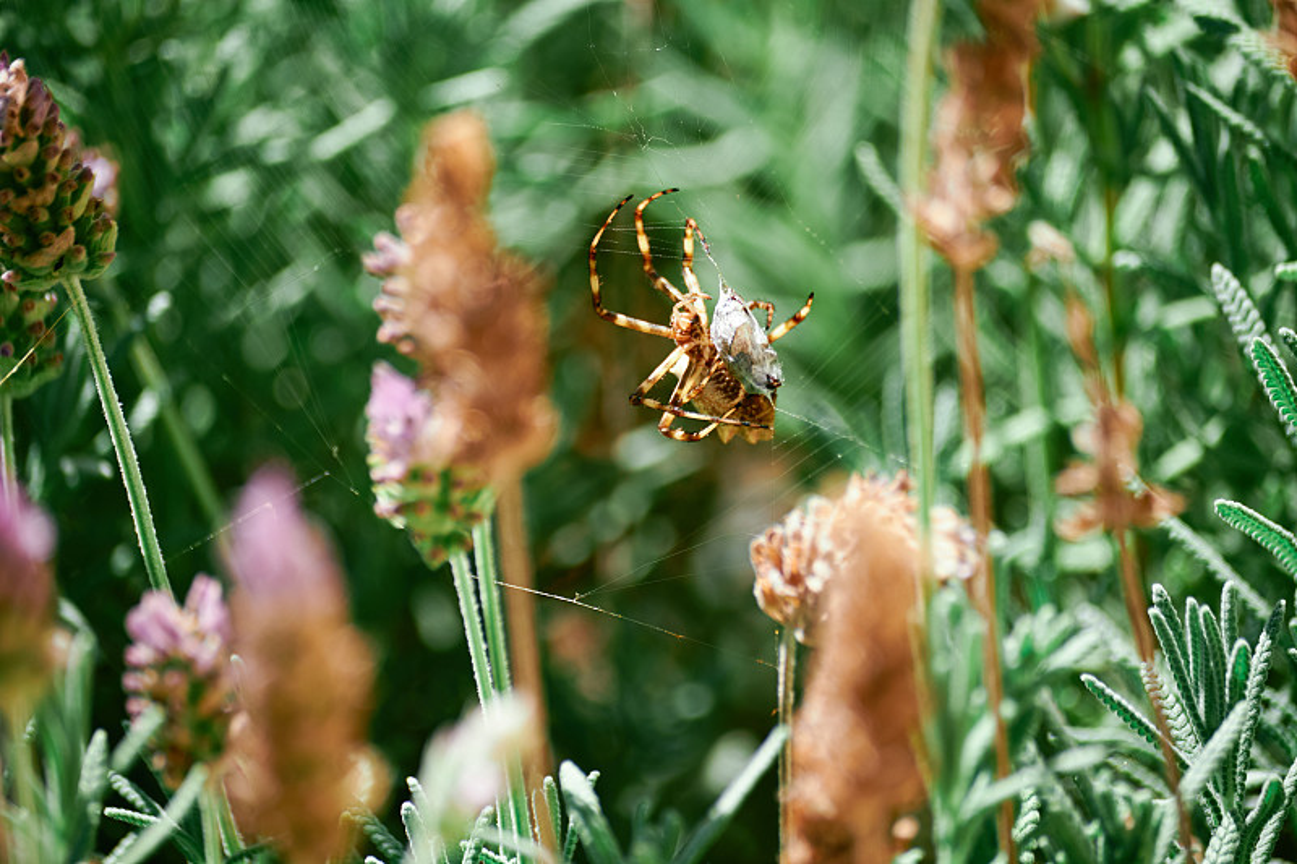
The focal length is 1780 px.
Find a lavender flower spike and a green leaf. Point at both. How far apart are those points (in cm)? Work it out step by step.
Lavender flower spike: pixel (182, 675), depth: about 17.0 cm
Green leaf: pixel (1257, 691), depth: about 20.4 cm
Difference across the image: about 11.4 cm
Depth difference = 20.4 - 17.0 = 3.4 cm
Straight-line distance = sqrt(difference across the image^2 + depth difference^2) = sqrt(11.4^2 + 3.4^2) = 11.9 cm
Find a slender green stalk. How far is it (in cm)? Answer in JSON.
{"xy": [500, 665], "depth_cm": 20.0}
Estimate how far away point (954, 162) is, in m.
0.165
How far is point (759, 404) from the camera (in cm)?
27.4
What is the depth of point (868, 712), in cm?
13.9
